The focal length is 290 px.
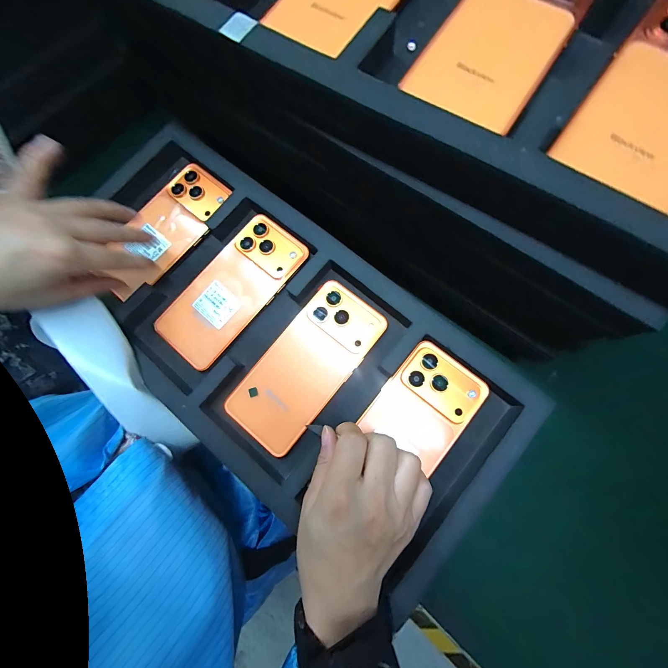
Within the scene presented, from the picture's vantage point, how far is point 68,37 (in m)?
0.303

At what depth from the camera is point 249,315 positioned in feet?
0.957

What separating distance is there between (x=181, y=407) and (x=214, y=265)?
14.4 cm

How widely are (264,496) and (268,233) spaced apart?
0.816ft

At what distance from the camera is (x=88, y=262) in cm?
21.9

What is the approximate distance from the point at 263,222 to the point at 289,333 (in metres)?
0.124

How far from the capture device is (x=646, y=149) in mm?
169

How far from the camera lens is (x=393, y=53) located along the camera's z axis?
20.1 cm

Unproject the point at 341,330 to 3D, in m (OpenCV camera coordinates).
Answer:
(0.007, -0.003, 0.282)

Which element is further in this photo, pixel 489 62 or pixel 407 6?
pixel 407 6

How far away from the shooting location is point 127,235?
26.0cm

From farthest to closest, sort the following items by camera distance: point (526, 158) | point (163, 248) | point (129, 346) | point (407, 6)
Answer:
point (163, 248) > point (129, 346) > point (407, 6) > point (526, 158)

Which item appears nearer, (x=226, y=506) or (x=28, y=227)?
(x=28, y=227)

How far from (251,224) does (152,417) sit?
0.210m

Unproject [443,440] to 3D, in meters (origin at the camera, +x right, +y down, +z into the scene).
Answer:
(0.095, 0.093, 0.255)

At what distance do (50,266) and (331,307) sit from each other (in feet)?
0.697

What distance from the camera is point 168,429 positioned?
0.855ft

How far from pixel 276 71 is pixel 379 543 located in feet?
0.998

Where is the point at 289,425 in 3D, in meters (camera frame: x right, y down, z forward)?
(-0.041, 0.084, 0.269)

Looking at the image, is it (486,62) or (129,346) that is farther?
(129,346)

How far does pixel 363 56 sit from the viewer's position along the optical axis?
0.177 meters

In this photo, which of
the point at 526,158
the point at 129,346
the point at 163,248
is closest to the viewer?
the point at 526,158

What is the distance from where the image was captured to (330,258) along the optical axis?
0.286 meters
